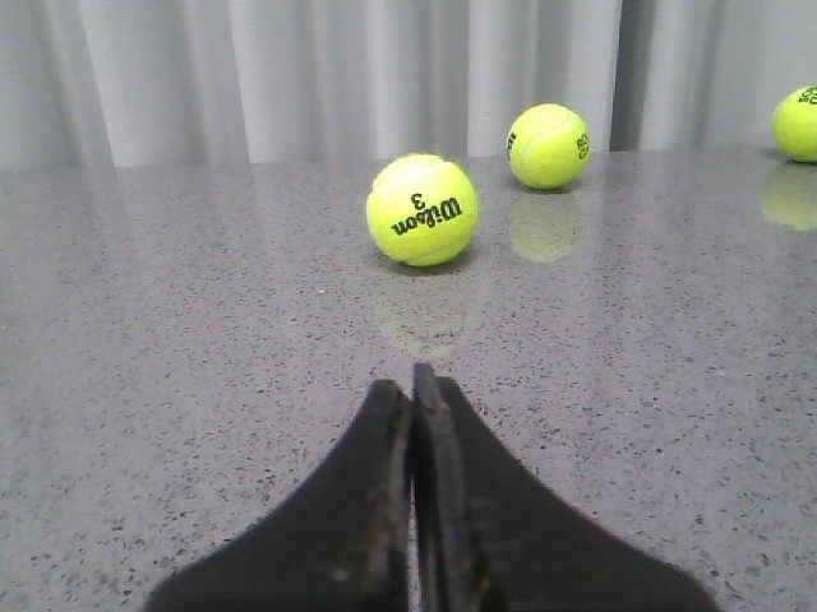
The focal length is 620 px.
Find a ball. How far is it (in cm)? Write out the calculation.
Position in the image: (549, 139)
Opposite edges: (547, 103), (547, 188)
Size in pixels = 188 − 103 = 85 px
Physical size ≈ 6.6 cm
Distance from the camera = focal length × physical size ÷ size in pixels = 620 × 6.6 ÷ 85 = 48.1 cm
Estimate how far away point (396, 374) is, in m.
0.280
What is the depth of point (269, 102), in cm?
63.7
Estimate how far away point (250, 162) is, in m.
0.663
